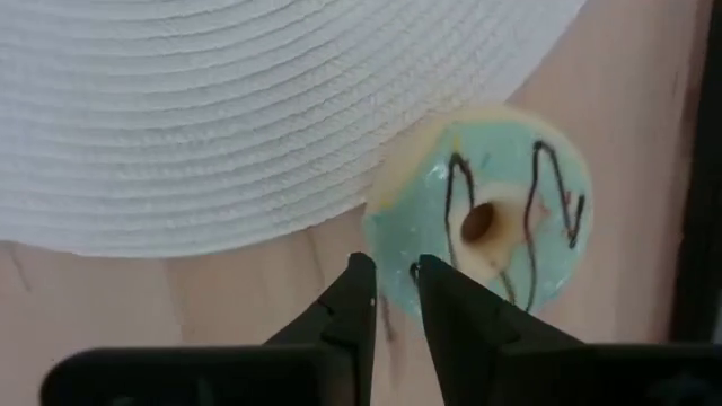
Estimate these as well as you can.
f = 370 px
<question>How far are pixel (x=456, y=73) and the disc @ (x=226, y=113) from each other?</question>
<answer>8.1 cm</answer>
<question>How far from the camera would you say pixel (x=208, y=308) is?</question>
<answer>13.4 cm</answer>
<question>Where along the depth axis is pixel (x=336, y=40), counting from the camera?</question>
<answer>12.0 cm</answer>
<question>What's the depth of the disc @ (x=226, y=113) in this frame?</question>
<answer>11.8 cm</answer>
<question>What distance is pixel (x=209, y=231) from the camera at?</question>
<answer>12.6 cm</answer>
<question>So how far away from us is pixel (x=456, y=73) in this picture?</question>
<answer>13.1 cm</answer>
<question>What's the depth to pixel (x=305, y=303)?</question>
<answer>14.0 cm</answer>
